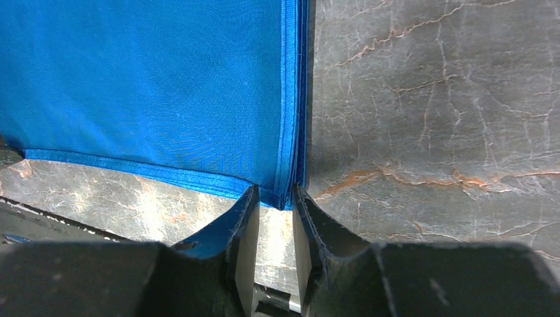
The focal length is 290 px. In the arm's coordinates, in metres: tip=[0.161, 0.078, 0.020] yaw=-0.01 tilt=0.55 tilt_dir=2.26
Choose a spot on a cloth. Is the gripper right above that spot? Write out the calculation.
Cloth: at (154, 87)
Spot straight below the gripper: (281, 183)
Error right in the image: about -0.081 m
Error up in the image: about 0.045 m
Image right, in the arm's axes = (cos(yaw), sin(yaw)) = (cos(-0.01), sin(-0.01)) = (1.000, -0.010)
Image up, in the arm's axes = (-sin(yaw), cos(yaw)) = (0.010, 1.000)
Move = error right * image right + error up * image up = -0.081 * (1.000, -0.010) + 0.045 * (0.010, 1.000) = (-0.081, 0.046) m
Target = tip + move = (0.161, 0.078) + (-0.081, 0.046) = (0.080, 0.124) m
Distance to move = sqrt((-0.081)^2 + 0.046^2) = 0.093 m
Lined up (within 0.02 m)? 0.093 >= 0.02, so no
